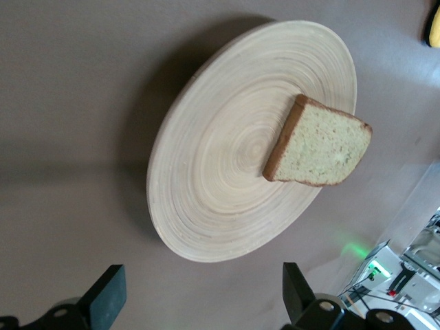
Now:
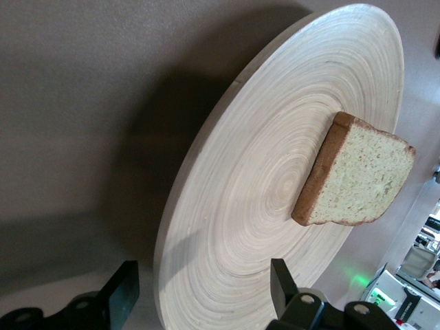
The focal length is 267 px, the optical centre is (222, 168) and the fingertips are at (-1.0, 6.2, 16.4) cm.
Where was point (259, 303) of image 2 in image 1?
[233, 237]
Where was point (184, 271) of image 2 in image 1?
[169, 196]
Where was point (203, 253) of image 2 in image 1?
[184, 187]
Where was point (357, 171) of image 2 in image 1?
[315, 141]
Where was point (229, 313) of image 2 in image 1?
[207, 237]
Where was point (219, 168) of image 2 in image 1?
[191, 129]
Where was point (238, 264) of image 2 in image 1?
[215, 203]
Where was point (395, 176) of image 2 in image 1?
[353, 148]
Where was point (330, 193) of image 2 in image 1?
[291, 157]
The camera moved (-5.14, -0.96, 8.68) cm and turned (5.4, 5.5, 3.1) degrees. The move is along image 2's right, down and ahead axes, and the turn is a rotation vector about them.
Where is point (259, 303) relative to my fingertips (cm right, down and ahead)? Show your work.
Same point in image 1: (233, 237)
Lens distortion: small
Corrected for the turn = (233, 237) rotated by (-5.4, -5.5, -3.1) degrees = (212, 265)
Parallax in x = 212 - 259 = -47 px
Pixels from centre = 212 - 222 = -10 px
Depth = (focal length × move right - pixels from centre × move ahead) / parallax = (267 × (-5.14) - (-10) × 8.68) / (-47) = (-1372.38 - (-86.8)) / (-47) = -1285.58 / (-47) = 27.4 cm
Right of the camera ≈ 3.8 cm
Down from the camera ≈ 14.0 cm
Offset = (right, down, depth) - fingertips = (3.8, 14.0, 27.4) - (-1.0, 6.2, 16.4) = (4.8, 7.8, 11.0) cm
Is that point where the fingertips would close? no
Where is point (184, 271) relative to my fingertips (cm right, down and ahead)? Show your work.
Same point in image 1: (169, 196)
Lens distortion: small
Corrected for the turn = (169, 196) rotated by (-5.4, -5.5, -3.1) degrees = (143, 226)
Parallax in y = 226 - 271 = -45 px
Pixels from centre = 226 - 168 = 58 px
Depth = (focal length × move down - pixels from centre × move ahead) / parallax = (267 × (-0.96) - 58 × 8.68) / (-45) = (-256.32 - 503.44) / (-45) = -759.76 / (-45) = 16.9 cm
Right of the camera = (x - centre x) × depth / focal length = (184 - 222) × 16.9 / 267 = -2.4 cm
Down from the camera = (y - centre y) × depth / focal length = (271 - 168) × 16.9 / 267 = 6.5 cm
Offset = (right, down, depth) - fingertips = (-2.4, 6.5, 16.9) - (-1.0, 6.2, 16.4) = (-1.4, 0.3, 0.5) cm
Is that point where the fingertips would close? yes
